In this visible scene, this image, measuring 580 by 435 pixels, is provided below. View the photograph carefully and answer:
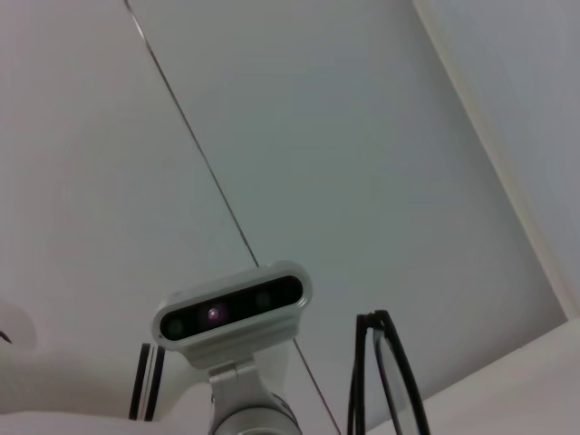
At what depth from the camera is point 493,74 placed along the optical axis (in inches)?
30.41

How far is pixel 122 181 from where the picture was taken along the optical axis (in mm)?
734

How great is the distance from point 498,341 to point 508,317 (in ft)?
0.125

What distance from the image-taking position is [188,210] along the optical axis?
748mm

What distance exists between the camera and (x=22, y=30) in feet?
2.343

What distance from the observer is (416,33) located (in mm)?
813

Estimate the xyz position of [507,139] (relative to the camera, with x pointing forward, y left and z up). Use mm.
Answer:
(810, -310, 117)

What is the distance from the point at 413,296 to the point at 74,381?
475 mm

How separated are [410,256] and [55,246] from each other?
48.7 cm

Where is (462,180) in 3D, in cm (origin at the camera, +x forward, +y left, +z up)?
(81.9, -24.7, 5.7)

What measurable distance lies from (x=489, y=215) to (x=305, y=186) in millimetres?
283

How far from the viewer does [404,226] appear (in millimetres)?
800

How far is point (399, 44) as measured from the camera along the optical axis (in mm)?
807

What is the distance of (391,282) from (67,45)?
544mm

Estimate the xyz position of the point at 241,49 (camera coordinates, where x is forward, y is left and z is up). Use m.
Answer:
(0.761, 0.075, 0.235)

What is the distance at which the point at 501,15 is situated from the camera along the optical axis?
2.298 feet

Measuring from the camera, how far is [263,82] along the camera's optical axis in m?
0.766

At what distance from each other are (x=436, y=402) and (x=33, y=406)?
54.1 cm
